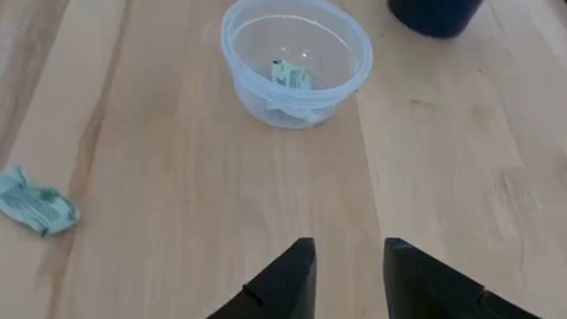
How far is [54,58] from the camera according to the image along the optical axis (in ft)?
1.022

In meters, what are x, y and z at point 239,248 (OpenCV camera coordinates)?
(-0.026, 0.054, 0.249)

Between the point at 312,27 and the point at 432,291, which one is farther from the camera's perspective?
the point at 312,27

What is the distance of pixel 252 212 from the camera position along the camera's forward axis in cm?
26.5

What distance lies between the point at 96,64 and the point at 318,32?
16.6cm

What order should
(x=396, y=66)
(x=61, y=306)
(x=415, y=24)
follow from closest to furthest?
1. (x=61, y=306)
2. (x=396, y=66)
3. (x=415, y=24)

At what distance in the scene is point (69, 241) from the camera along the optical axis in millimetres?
235

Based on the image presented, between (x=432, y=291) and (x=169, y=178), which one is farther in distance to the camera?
(x=169, y=178)

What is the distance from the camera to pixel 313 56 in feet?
1.084

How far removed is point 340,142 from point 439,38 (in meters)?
0.184

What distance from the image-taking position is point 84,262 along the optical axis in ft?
0.754

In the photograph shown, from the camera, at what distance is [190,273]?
0.236m

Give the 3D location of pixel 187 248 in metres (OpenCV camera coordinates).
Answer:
(-0.056, 0.052, 0.244)

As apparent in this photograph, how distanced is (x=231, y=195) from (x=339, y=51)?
13.7 centimetres

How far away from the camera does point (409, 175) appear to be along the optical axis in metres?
0.302

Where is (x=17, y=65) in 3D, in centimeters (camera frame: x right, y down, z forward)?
(-18.5, -6.5, 30.2)

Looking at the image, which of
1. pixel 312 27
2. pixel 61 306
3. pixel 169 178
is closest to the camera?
pixel 61 306

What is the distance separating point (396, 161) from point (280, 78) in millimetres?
110

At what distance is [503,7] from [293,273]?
0.501 metres

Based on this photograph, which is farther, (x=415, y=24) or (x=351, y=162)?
(x=415, y=24)

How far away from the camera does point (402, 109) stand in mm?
342

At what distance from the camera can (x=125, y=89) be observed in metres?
0.305

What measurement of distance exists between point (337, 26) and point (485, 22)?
8.85 inches
